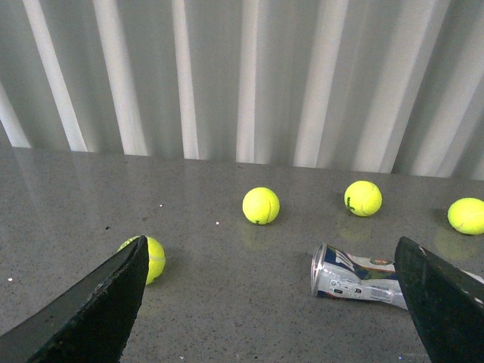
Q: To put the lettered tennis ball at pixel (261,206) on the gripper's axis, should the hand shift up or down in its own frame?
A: down
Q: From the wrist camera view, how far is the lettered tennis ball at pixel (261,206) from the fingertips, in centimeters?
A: 42.8 cm
